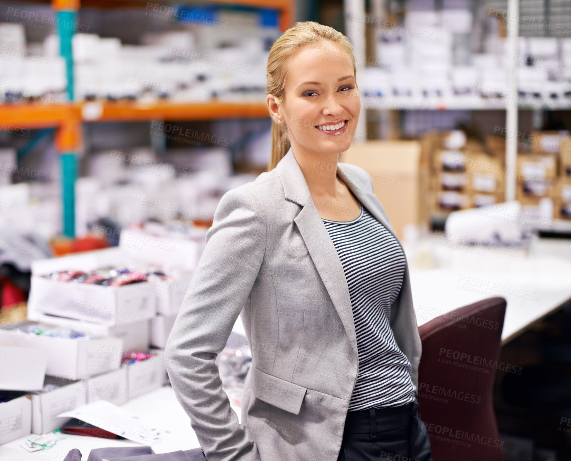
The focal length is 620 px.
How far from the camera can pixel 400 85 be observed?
4.16 m

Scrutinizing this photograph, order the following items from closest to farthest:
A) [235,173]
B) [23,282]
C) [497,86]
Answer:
1. [23,282]
2. [497,86]
3. [235,173]

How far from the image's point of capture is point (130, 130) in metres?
4.21

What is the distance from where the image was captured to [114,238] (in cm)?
325

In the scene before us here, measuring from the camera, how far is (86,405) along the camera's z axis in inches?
58.1

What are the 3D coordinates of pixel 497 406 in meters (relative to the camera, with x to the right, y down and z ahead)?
(1.00, 0.83, 2.92)

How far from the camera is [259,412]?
4.03ft

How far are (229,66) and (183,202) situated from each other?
0.93 metres

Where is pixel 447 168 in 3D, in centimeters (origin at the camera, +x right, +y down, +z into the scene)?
(106, -40, 403)

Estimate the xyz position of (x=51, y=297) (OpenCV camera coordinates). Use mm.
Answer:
(-635, 183, 1671)

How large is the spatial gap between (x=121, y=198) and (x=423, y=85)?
2.11 metres

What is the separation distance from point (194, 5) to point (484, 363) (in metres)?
3.24

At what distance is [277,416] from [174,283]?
0.59 meters

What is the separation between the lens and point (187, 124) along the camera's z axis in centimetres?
445

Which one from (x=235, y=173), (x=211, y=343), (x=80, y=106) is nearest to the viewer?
(x=211, y=343)

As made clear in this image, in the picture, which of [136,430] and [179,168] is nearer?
[136,430]

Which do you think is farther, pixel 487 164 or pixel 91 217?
pixel 487 164

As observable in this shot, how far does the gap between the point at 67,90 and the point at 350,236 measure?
2.21 meters

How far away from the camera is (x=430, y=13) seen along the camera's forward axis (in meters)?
4.07

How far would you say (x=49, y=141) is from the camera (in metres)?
3.40

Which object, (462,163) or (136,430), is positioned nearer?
(136,430)

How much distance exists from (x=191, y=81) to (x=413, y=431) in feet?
9.50

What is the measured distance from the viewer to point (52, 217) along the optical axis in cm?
308
